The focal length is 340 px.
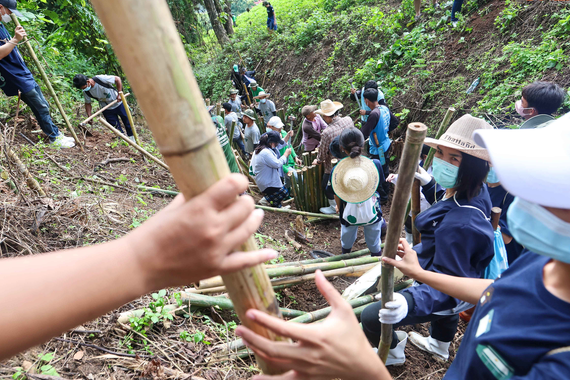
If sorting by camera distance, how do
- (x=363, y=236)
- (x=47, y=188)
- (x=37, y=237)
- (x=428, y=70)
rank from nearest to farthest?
(x=37, y=237)
(x=47, y=188)
(x=363, y=236)
(x=428, y=70)

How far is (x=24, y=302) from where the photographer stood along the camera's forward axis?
2.01 ft

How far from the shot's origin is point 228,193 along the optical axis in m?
0.76

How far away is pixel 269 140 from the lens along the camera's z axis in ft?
21.5

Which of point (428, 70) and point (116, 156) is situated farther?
point (428, 70)

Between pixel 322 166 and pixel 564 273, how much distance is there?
5.15 metres

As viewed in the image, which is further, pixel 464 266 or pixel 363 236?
pixel 363 236

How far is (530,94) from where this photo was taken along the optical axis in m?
4.16

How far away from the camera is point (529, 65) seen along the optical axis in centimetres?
631

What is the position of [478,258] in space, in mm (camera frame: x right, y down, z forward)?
(1345, 481, 2512)

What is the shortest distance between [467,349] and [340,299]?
668mm

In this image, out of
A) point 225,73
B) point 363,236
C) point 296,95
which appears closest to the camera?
point 363,236

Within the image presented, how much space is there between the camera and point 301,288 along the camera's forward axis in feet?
13.3

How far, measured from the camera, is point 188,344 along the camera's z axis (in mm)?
2551

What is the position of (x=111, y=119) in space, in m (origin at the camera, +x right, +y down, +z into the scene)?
(-3.95, -1.61, 7.25)

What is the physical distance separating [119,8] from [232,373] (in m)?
2.48

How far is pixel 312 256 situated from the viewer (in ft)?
17.8

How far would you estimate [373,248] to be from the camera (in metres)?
5.00

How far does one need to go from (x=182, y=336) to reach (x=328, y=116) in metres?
5.78

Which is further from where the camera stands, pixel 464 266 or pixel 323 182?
pixel 323 182

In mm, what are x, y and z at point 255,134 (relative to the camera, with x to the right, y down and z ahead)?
(-774, -1401, 8443)

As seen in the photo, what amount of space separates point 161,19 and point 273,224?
18.7 ft

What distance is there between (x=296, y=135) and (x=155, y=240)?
9.19 metres
